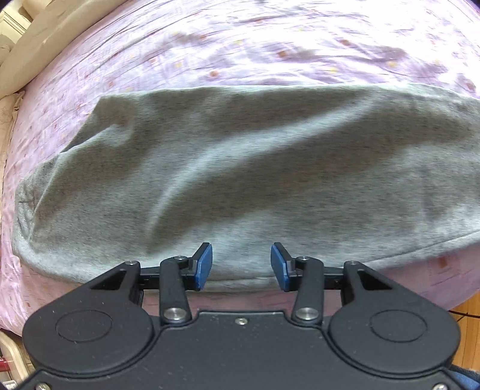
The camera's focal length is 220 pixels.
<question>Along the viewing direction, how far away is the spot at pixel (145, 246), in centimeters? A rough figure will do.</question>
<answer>I'd estimate 20 cm.</answer>
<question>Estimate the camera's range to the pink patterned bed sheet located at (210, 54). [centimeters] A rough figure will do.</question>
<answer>I'd say 24 cm.</answer>
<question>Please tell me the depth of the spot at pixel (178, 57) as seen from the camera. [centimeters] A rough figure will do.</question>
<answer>Looks like 25 cm.</answer>
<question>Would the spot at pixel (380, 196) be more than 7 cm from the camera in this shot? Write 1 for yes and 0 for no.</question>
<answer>1</answer>
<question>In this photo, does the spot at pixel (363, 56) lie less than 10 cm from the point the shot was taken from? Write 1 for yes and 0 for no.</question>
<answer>0</answer>
